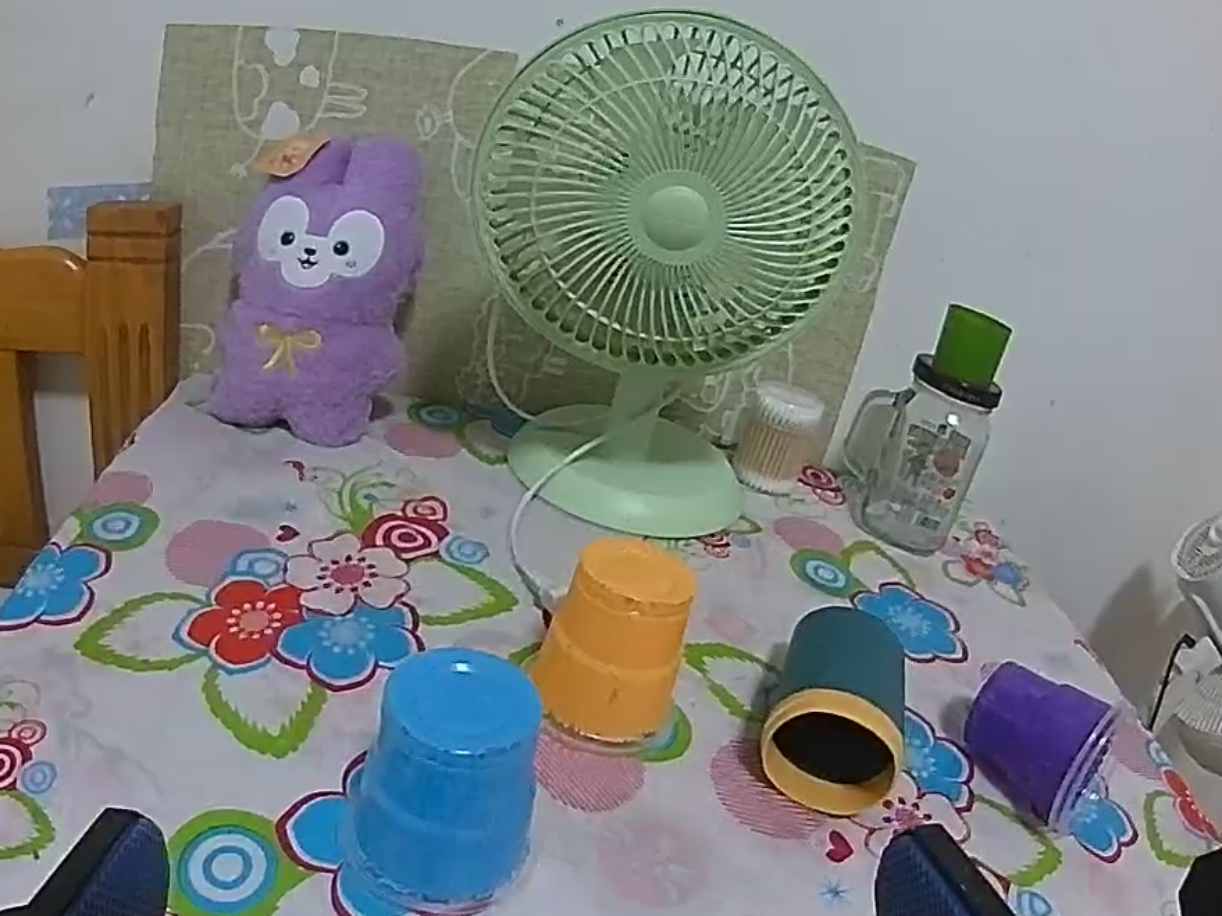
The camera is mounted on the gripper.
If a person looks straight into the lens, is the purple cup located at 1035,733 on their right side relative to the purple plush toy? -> no
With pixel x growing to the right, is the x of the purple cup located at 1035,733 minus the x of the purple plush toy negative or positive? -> positive
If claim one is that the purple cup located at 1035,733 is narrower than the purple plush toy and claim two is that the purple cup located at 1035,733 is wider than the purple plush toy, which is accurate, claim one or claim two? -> claim one
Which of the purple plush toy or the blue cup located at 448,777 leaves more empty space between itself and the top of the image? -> the blue cup
